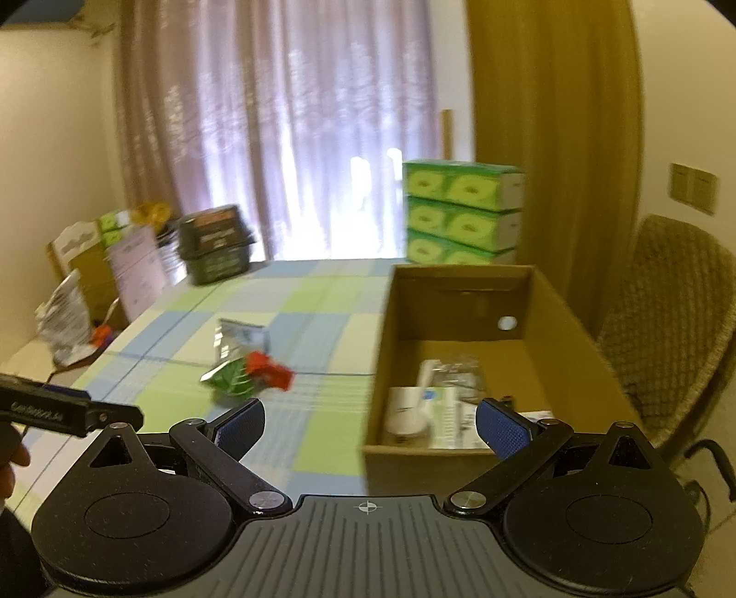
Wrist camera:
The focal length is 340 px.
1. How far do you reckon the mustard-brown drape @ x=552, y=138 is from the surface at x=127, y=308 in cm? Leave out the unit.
158.0
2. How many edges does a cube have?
Twelve edges
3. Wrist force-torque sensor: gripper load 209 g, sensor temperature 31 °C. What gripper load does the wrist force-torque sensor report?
The sensor reports a gripper load of 209 g.
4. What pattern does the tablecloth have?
A checked pattern
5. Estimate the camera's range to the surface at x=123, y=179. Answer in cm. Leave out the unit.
162.9
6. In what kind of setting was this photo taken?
The photo shows an indoor room with a cloth-covered table near a curtained window.
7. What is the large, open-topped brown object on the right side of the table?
A cardboard box
